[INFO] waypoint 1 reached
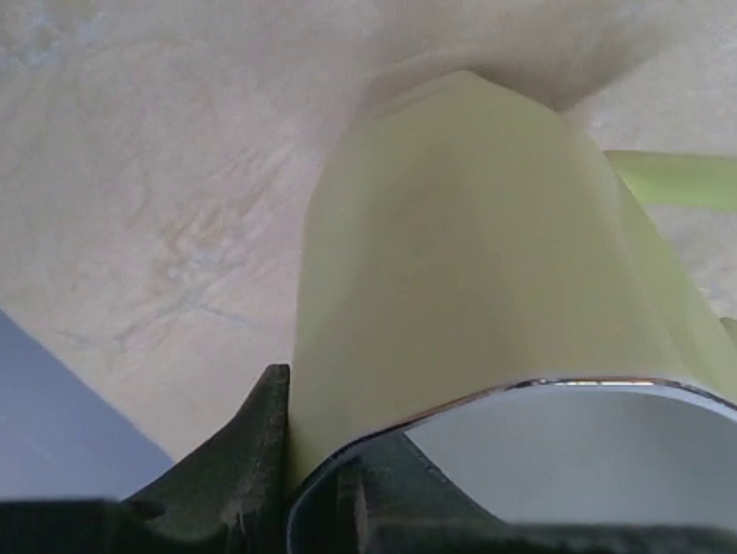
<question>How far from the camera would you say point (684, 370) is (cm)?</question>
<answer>9.1 cm</answer>
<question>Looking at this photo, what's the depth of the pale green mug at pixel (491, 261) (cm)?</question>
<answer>10.4 cm</answer>
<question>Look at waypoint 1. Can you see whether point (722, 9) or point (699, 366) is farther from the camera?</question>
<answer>Point (722, 9)</answer>
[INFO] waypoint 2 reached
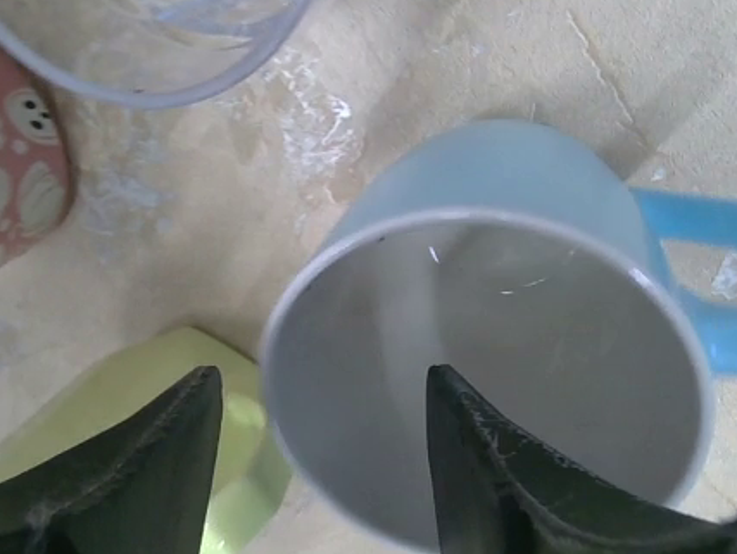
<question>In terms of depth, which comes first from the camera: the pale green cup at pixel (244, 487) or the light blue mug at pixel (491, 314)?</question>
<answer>The pale green cup</answer>
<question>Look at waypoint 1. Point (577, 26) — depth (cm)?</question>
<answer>17.3 cm</answer>
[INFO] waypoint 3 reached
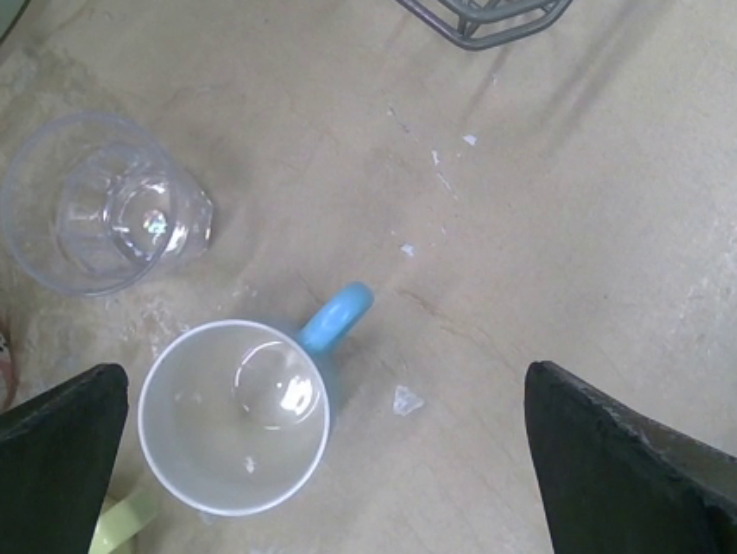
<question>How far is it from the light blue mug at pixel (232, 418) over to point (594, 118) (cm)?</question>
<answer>26.5 cm</answer>
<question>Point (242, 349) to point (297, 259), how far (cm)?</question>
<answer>6.0 cm</answer>
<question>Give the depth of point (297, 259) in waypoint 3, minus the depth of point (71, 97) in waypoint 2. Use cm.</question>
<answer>15.0 cm</answer>
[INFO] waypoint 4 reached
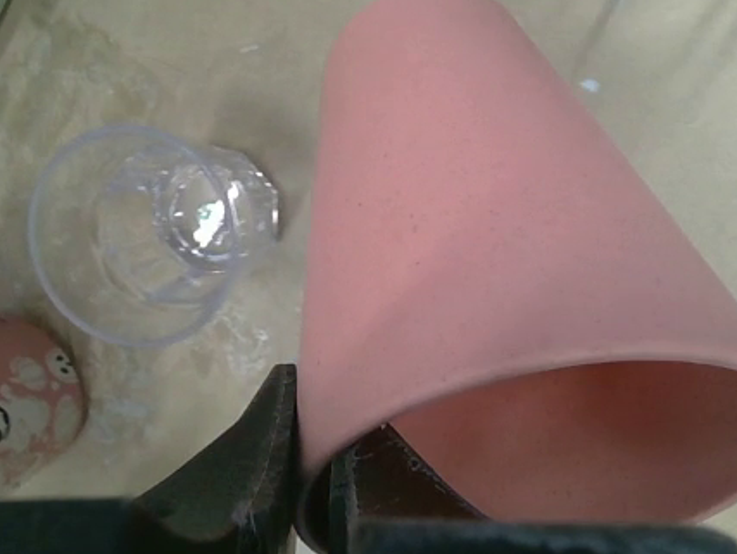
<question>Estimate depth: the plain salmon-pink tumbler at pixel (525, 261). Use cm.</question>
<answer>10.2 cm</answer>
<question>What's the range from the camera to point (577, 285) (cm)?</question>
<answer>9.7 cm</answer>
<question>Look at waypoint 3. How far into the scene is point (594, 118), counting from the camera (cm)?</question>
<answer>37.6 cm</answer>
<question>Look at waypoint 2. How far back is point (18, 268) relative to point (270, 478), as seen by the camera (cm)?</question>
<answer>10.3 cm</answer>
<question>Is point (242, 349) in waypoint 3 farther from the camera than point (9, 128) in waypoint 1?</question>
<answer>Yes</answer>
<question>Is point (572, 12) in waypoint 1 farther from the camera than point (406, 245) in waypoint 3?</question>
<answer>No</answer>
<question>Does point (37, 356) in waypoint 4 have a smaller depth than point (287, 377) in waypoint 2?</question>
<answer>No</answer>
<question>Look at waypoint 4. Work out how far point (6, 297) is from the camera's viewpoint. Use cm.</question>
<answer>36.1 cm</answer>
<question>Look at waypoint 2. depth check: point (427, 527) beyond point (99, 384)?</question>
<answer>No</answer>
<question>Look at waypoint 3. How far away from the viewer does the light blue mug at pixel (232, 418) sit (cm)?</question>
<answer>38.1 cm</answer>
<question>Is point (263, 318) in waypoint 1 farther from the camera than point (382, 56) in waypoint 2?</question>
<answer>Yes</answer>
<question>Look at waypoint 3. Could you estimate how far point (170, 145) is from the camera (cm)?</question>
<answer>39.1 cm</answer>
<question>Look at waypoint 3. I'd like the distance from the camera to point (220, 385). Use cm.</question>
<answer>38.0 cm</answer>
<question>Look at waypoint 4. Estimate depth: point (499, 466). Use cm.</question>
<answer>16.0 cm</answer>
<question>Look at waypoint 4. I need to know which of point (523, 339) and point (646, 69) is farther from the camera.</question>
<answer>Point (646, 69)</answer>
